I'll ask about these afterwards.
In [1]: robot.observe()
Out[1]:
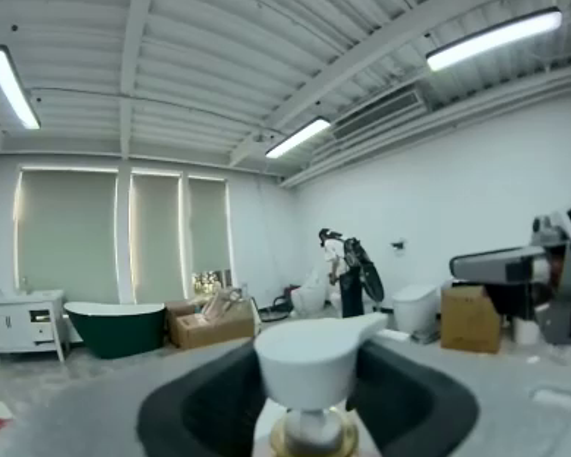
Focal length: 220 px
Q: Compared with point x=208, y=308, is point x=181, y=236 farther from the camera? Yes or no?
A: yes
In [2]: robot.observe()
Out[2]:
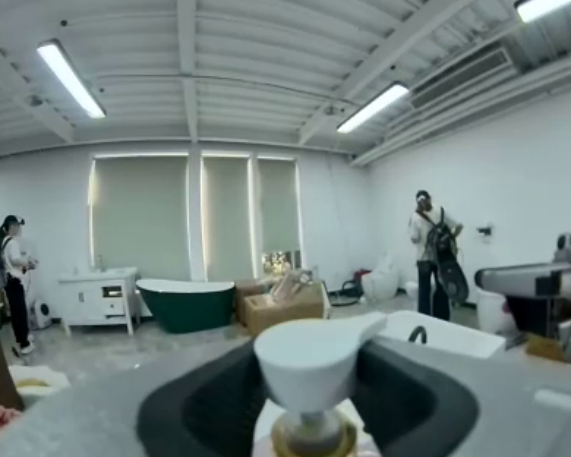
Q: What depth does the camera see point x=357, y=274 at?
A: Looks like 3.95 meters.
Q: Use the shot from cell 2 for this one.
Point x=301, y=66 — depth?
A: Estimated at 2.08 meters.
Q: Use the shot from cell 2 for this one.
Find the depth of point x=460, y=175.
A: Its depth is about 2.54 meters.
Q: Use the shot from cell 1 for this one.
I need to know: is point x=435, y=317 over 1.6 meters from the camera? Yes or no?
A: yes
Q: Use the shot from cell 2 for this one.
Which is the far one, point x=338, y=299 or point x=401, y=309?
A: Point x=338, y=299 sits farther back.
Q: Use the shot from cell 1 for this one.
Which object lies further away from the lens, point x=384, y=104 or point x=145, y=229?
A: It's point x=145, y=229.
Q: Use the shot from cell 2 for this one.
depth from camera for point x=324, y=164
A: About 4.16 meters.
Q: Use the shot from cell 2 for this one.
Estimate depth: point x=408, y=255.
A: I'd estimate 3.48 meters.
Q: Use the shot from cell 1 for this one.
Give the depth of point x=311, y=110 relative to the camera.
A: Its depth is about 2.71 meters.
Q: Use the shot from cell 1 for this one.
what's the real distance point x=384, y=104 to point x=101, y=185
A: Straight line: 4.14 meters.
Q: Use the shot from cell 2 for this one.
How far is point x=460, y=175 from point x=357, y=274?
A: Just about 2.41 meters.
